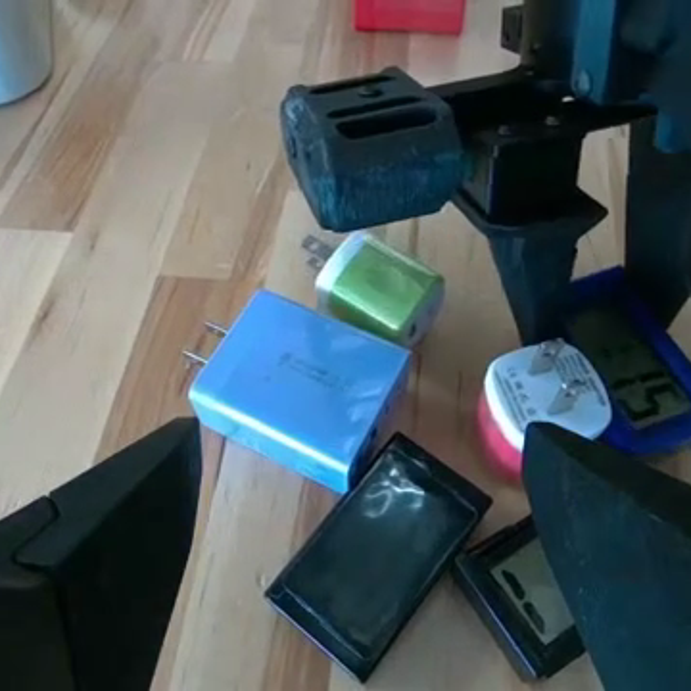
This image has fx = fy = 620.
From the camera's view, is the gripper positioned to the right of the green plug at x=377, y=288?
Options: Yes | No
No
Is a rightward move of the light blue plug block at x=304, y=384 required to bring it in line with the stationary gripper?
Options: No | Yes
Yes
